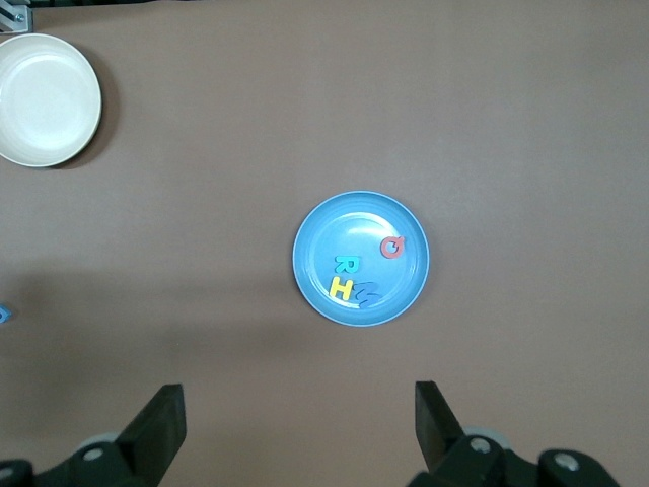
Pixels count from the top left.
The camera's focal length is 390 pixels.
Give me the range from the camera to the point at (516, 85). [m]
Around 0.571 metres.
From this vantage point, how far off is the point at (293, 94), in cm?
Around 58.9 centimetres.
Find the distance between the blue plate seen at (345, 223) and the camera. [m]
Around 0.585 metres.
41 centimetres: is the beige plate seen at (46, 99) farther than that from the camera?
Yep.
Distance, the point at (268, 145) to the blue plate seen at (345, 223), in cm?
Around 16.6 centimetres.
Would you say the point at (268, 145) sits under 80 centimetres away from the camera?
Yep.
